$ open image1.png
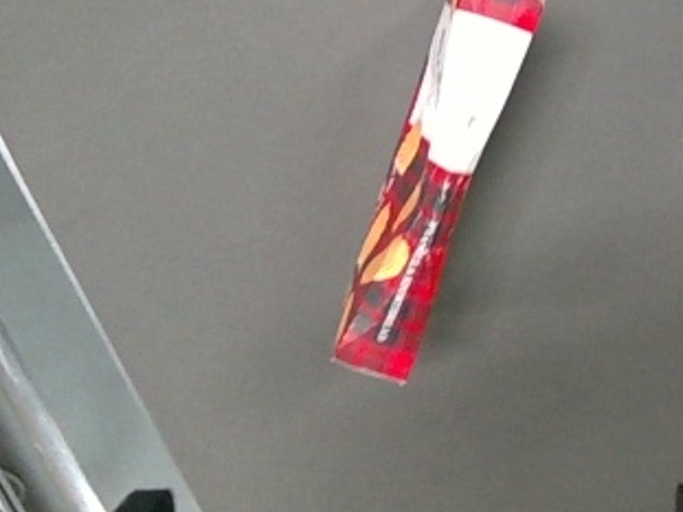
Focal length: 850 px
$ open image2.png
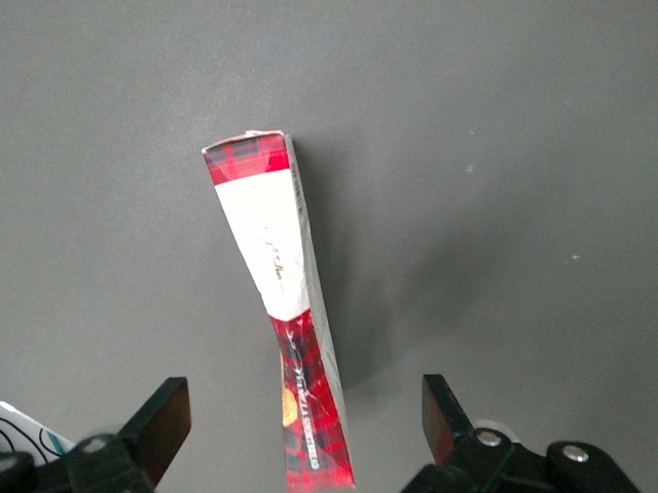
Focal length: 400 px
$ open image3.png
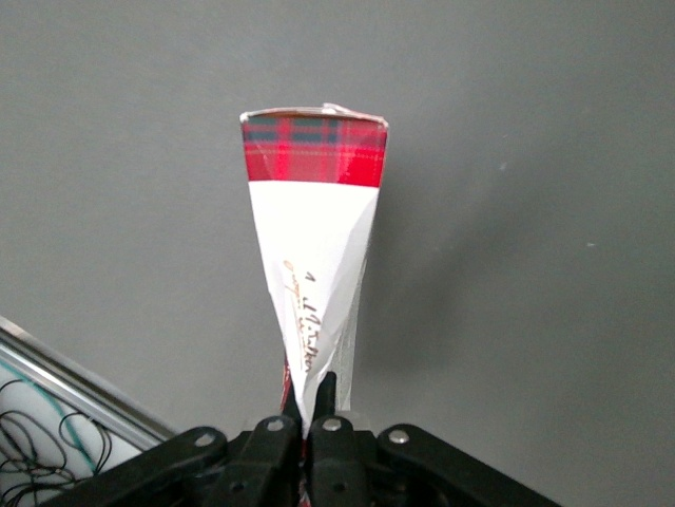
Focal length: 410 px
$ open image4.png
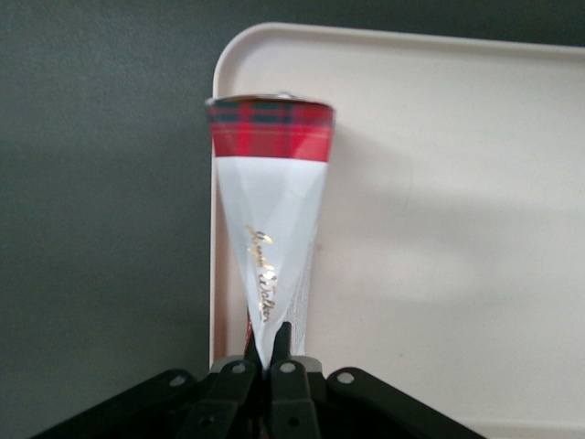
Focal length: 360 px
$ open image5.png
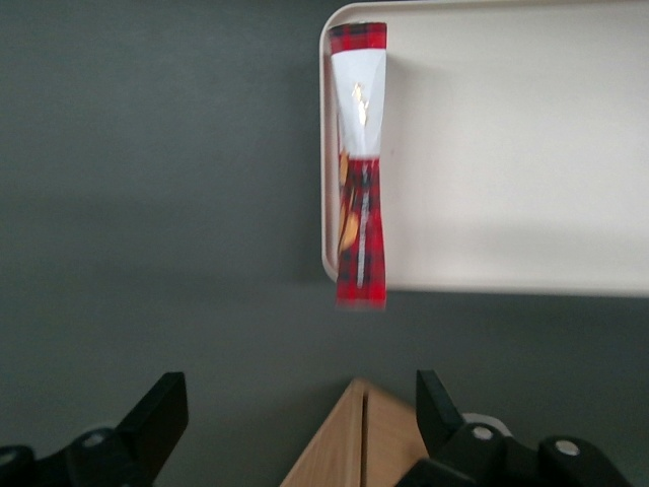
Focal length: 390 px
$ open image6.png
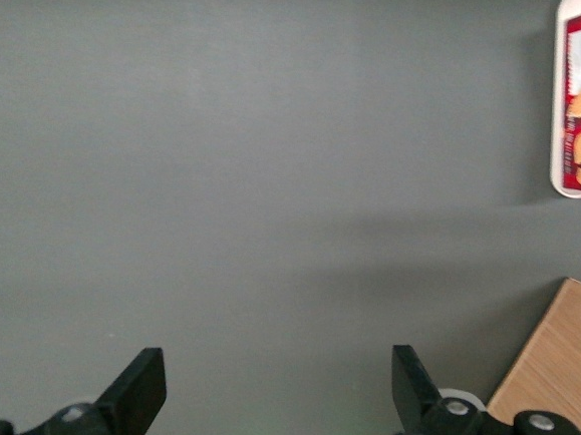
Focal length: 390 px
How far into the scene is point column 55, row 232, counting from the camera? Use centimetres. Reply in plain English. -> Depth: 57.5 centimeters.
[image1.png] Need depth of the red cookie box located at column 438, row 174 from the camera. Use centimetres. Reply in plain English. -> 40.9 centimeters or so.
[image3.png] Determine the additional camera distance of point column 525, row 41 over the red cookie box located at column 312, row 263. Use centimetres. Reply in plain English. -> 20.1 centimeters, approximately.
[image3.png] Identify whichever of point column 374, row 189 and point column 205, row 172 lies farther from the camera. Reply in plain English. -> Point column 205, row 172 is the more distant one.
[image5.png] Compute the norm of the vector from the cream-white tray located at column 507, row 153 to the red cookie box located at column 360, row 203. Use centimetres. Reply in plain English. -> That's roughly 18.2 centimeters.
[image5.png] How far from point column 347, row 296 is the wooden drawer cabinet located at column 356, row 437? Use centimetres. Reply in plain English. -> They're about 14.5 centimeters apart.
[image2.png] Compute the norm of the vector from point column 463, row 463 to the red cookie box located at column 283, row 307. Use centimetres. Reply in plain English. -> Straight line: 12.2 centimeters.
